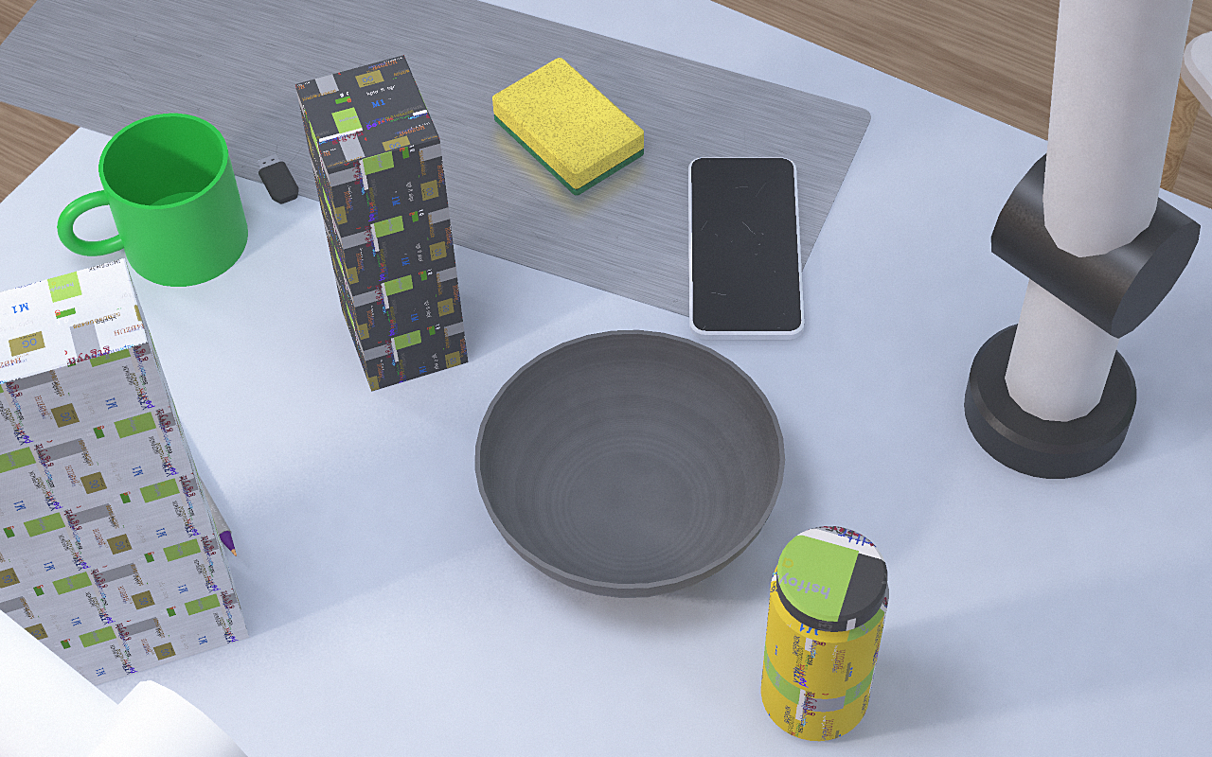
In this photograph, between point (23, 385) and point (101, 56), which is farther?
point (101, 56)

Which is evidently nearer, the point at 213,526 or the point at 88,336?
the point at 88,336

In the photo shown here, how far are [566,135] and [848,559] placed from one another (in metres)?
0.447

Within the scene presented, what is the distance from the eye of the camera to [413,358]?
1.246m

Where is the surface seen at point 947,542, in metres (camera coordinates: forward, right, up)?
(1.186, 0.204, -0.098)

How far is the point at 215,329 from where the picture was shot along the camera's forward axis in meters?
1.290

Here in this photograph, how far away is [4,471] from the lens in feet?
3.152

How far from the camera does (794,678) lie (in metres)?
1.055

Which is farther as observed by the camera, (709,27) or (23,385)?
(709,27)

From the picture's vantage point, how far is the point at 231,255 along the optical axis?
4.310 feet

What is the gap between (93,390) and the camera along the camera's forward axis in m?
0.936

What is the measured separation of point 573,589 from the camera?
3.843ft

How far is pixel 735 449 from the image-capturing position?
47.30 inches

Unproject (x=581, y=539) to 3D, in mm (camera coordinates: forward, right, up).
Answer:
(1186, -14, -97)

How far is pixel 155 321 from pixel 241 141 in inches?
6.36

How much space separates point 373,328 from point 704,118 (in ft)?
1.036

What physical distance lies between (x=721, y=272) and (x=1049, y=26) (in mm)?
1540
